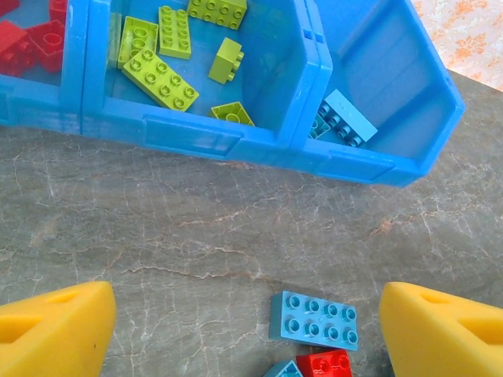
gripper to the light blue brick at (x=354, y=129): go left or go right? right
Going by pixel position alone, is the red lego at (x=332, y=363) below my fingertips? yes
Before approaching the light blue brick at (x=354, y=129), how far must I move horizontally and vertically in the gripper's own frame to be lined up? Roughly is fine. right 11 centimetres, down 4 centimetres
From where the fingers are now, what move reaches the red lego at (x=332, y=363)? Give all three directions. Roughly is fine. right 6 centimetres, down 15 centimetres, forward 8 centimetres
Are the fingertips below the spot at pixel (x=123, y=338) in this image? no
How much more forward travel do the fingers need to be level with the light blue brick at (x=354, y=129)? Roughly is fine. 27 centimetres
